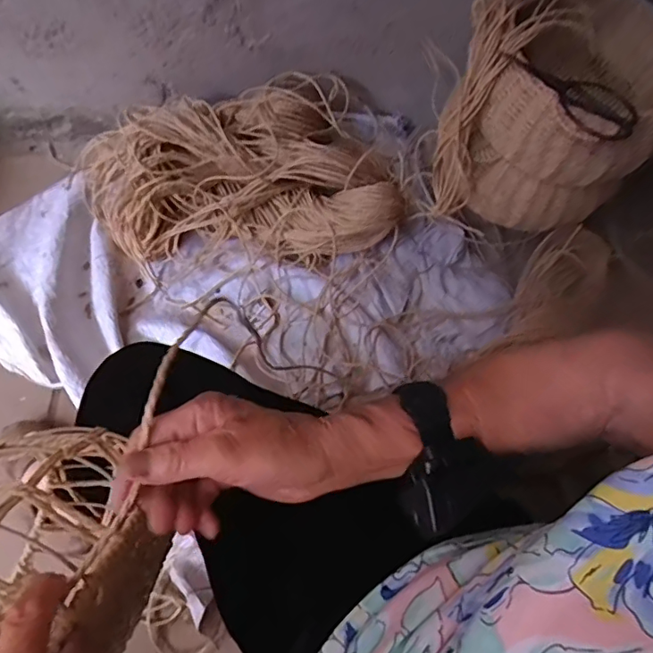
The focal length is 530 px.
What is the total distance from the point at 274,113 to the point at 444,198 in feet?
1.210

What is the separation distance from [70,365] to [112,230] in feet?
0.986

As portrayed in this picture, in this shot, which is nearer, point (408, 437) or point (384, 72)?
point (408, 437)

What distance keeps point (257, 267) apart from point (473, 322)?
42.0 cm

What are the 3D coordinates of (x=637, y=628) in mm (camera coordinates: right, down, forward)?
(117, 114, 196)

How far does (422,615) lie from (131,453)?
18.6 centimetres

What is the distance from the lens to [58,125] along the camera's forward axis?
115.8 centimetres

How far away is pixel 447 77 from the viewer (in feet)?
2.653

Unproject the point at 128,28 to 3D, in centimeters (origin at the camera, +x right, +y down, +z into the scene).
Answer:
(-33.7, -50.8, 92.1)

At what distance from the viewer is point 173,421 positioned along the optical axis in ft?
1.054

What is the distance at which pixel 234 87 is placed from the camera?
1.042 m

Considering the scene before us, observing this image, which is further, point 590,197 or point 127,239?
point 127,239

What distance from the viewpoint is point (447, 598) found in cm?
29.1

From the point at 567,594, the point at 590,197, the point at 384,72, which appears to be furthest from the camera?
the point at 384,72

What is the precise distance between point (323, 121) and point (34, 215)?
0.608 meters

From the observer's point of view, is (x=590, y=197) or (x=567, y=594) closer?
(x=567, y=594)

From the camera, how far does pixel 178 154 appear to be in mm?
938

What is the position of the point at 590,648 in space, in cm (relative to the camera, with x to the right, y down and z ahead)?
(10.0, 12.2, 19.9)

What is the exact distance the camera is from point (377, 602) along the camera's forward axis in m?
0.326

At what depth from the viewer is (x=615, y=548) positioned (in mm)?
223

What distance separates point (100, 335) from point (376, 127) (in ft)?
2.257

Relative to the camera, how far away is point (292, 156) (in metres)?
0.955

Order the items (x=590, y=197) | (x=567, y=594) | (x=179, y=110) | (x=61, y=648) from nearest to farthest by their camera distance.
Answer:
(x=567, y=594) < (x=61, y=648) < (x=590, y=197) < (x=179, y=110)
